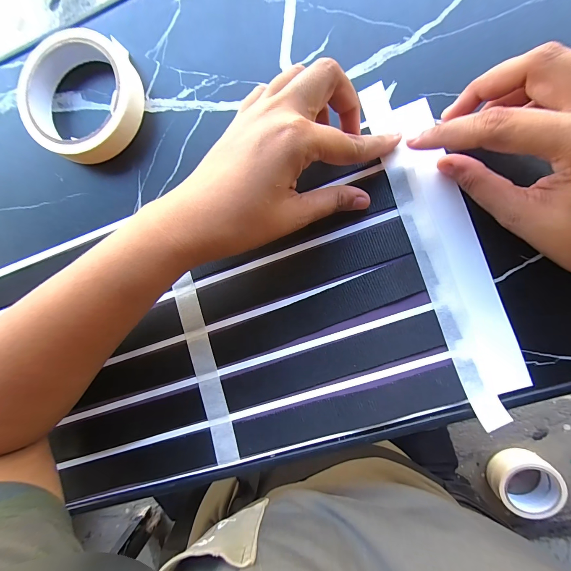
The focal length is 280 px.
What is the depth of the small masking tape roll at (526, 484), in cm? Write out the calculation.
Endpoints: (488, 483), (566, 483)
Actual size ~ 13.2 cm
Size in pixels = 566 - 488 = 78 px
Depth = focal length * actual size / size in pixels = 280 * 13.2 / 78 = 47.4 cm
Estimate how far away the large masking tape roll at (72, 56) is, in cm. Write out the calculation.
Endpoints: (81, 27), (81, 164)
Actual size ~ 10.8 cm
Size in pixels = 164 - 27 = 137 px
Depth = focal length * actual size / size in pixels = 280 * 10.8 / 137 = 22.1 cm
